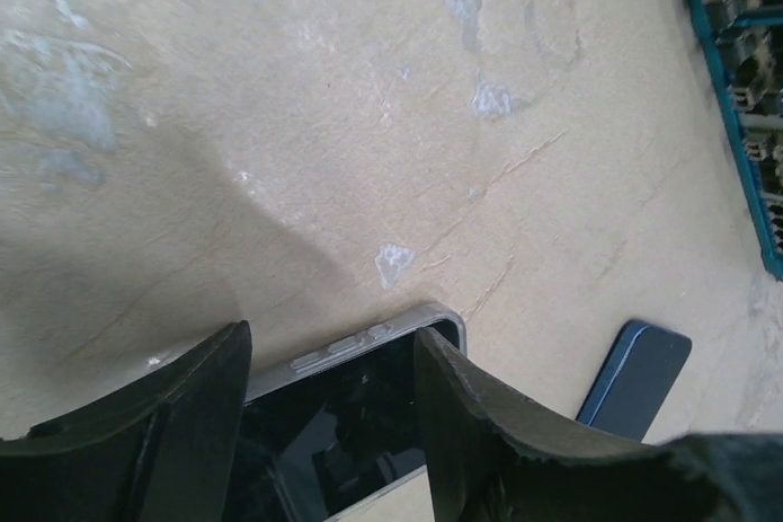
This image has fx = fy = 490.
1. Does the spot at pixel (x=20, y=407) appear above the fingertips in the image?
No.
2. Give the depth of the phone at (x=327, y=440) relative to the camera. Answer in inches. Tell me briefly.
7.0 inches from the camera.
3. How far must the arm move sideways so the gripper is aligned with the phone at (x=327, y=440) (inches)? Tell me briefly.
From here, 0.1 inches left.
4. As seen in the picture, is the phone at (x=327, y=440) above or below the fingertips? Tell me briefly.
The phone at (x=327, y=440) appears below the fingertips in the picture.
